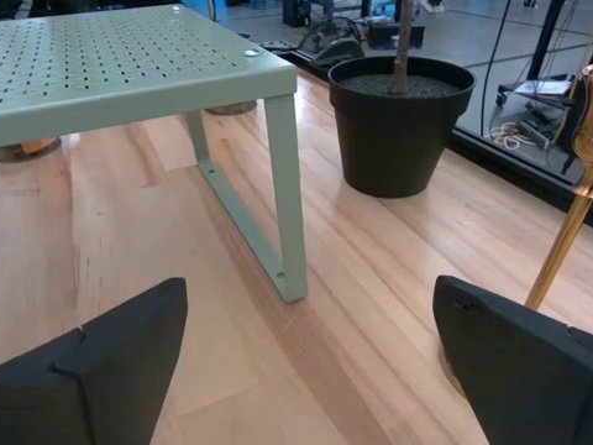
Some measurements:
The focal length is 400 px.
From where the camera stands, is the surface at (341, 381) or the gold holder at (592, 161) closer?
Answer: The gold holder at (592, 161).
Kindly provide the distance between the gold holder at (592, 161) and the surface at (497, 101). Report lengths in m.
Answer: About 3.319 meters.
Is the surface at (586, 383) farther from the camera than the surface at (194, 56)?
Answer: Nope.
